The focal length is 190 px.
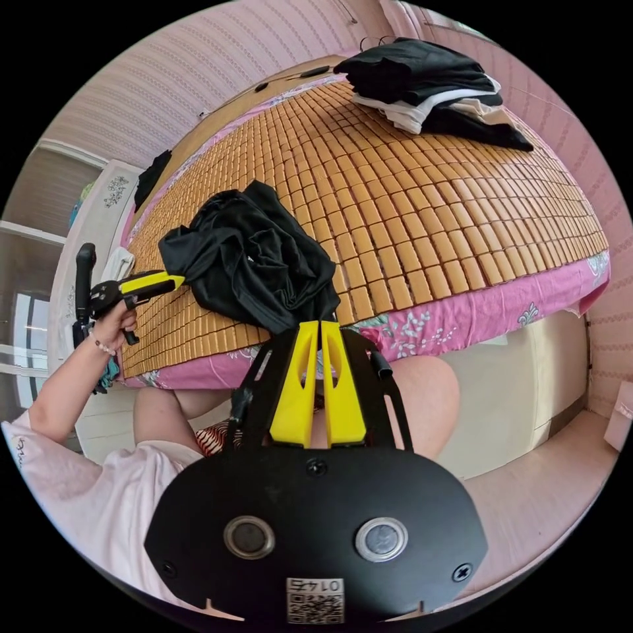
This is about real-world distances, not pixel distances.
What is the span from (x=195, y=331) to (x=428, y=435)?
467 millimetres

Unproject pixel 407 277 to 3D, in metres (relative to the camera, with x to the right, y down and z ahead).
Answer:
(0.117, -0.064, 0.228)

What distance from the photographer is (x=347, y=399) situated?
0.071 metres

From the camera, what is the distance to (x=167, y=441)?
0.338 meters

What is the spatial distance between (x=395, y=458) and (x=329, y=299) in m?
0.219

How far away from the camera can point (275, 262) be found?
10.28 inches

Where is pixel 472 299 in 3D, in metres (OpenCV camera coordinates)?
(0.203, -0.034, 0.196)

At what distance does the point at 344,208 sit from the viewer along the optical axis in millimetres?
266

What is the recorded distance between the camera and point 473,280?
192 millimetres

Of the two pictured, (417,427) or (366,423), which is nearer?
(366,423)

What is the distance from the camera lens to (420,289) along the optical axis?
0.718 ft

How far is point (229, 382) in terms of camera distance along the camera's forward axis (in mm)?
361

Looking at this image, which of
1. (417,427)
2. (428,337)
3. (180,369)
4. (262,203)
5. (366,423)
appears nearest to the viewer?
(366,423)

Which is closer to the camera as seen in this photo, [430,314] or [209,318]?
[430,314]

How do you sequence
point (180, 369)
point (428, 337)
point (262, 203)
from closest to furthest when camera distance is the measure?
point (428, 337) → point (262, 203) → point (180, 369)

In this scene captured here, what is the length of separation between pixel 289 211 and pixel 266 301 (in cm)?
17.9

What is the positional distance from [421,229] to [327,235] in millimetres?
141

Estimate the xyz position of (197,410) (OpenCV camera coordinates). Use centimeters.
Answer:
(-47.2, 33.1, 58.9)

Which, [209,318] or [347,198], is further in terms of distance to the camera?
[209,318]

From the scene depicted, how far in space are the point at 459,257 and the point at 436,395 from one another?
18.7cm

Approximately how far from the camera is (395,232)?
0.776 ft

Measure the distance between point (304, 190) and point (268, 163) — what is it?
18.3 cm

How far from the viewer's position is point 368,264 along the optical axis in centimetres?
24.7
